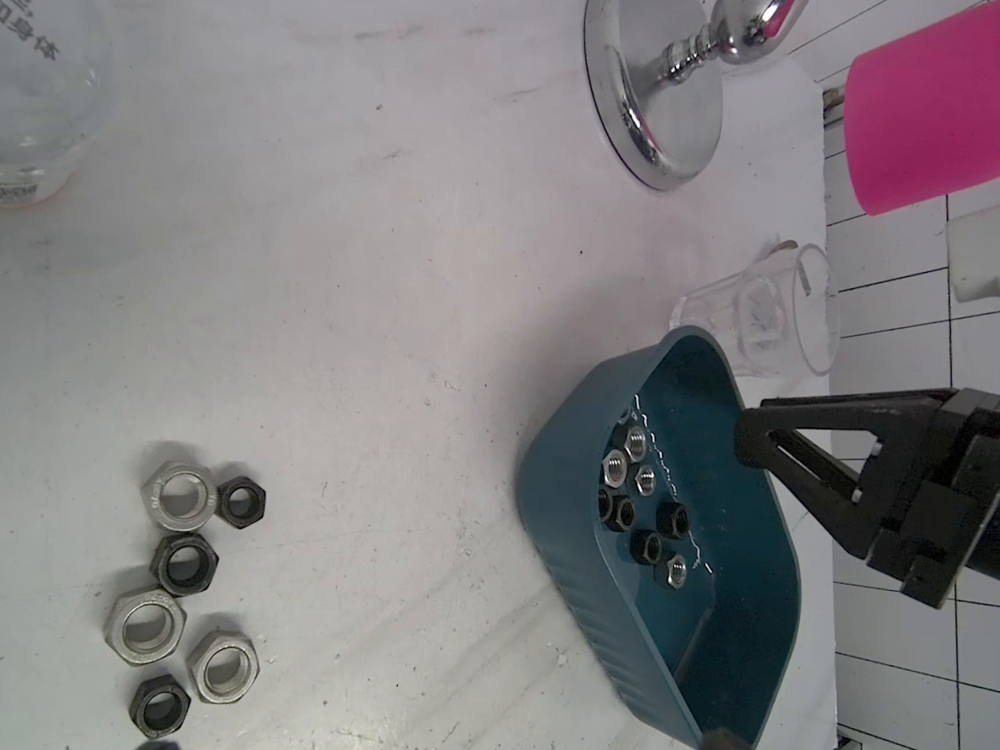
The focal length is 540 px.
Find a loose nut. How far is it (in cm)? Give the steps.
Position in the image: (142, 627)
Edges: (114, 609), (177, 644)
Size in pixels = √((177 - 114)² + (644 - 609)²) = 72 px
True size ≈ 2.6 cm
Depth = focal length × true size / size in pixels = 540 × 2.6 / 72 = 19.5 cm
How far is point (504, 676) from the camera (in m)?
0.312
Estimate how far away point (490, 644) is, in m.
0.306
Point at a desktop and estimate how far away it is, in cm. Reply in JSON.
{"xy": [378, 300], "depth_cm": 26.6}
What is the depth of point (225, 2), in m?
0.224
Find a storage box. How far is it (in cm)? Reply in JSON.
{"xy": [562, 534], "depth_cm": 28.3}
